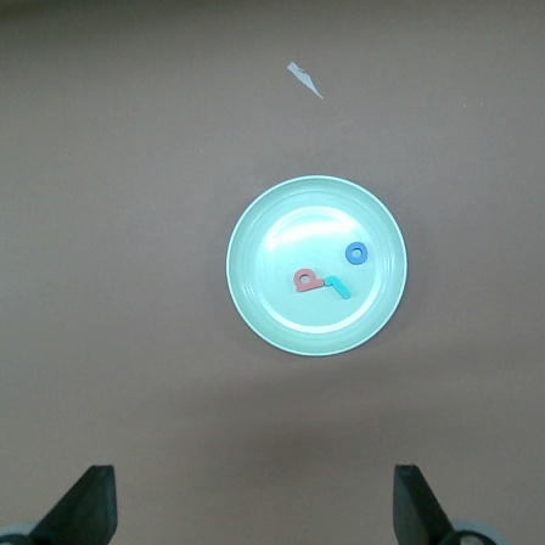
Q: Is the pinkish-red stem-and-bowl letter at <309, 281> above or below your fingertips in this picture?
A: Above
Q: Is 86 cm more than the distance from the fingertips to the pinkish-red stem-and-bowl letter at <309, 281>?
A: Yes
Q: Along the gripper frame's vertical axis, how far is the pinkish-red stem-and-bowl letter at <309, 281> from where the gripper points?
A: 4.7 cm up
